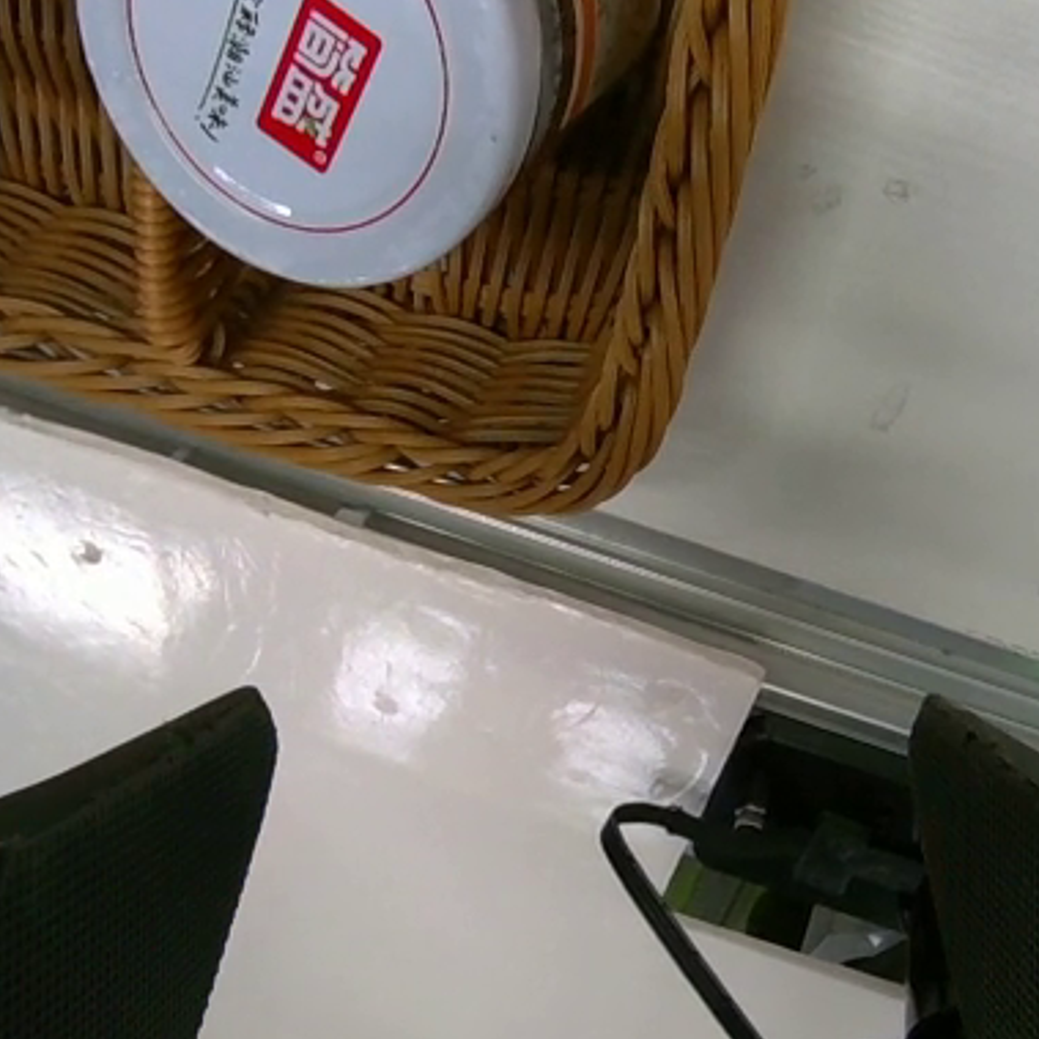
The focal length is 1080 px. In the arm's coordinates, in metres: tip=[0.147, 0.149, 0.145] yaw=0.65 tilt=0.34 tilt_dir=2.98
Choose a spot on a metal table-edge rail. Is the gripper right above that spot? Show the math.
Metal table-edge rail: pixel (848, 667)
Going straight down, the gripper lands at: (747, 331)
Offset right in the image ≈ 0.037 m
Offset up in the image ≈ -0.101 m
Image right, in the arm's axes = (cos(yaw), sin(yaw)) = (cos(0.65), sin(0.65)) = (0.796, 0.605)
Image up, in the arm's axes = (-sin(yaw), cos(yaw)) = (-0.605, 0.796)
Move = offset right × image right + offset up × image up = 0.037 × (0.796, 0.605) + (-0.101) × (-0.605, 0.796) = (0.091, -0.058) m
Target = tip + move = (0.147, 0.149) + (0.091, -0.058) = (0.238, 0.091) m
Distance to move = √(0.091² + (-0.058)²) = 0.108 m
Lined up (within 0.02 m)? 0.108 ≥ 0.02, so no
